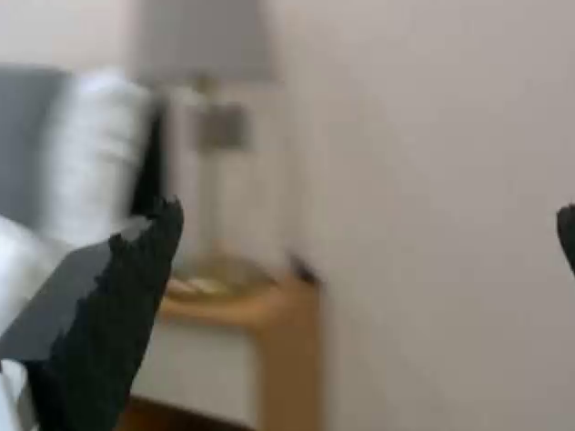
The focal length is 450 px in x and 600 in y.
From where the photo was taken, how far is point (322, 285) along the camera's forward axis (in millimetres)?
1077

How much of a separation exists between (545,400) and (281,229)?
0.691 meters

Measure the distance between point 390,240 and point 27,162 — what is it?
0.833 meters

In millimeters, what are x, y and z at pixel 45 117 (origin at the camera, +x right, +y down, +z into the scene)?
(-582, -178, 1130)

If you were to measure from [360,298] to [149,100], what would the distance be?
71.7 cm

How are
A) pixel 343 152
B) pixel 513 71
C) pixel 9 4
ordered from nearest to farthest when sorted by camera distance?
pixel 513 71, pixel 343 152, pixel 9 4

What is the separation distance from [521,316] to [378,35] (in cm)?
57.6

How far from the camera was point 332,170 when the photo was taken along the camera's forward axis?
43.32 inches

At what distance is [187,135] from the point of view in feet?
4.259

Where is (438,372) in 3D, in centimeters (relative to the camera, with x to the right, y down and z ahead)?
(35.4, 27.7, 100.6)

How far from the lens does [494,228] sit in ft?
3.043

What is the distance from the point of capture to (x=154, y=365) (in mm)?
951

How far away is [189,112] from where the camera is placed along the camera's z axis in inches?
50.76

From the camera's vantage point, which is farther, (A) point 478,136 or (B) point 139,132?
(B) point 139,132

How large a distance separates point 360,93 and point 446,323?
454mm

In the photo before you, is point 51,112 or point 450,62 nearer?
point 450,62

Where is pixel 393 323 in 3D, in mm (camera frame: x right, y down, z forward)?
(258, 196, 1050)

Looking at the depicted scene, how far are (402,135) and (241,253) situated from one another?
507 mm

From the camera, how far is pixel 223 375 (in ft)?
2.868

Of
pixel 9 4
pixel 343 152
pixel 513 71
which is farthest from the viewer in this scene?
pixel 9 4

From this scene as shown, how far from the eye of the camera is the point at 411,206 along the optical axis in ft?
3.324

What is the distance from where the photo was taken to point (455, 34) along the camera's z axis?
0.938 metres
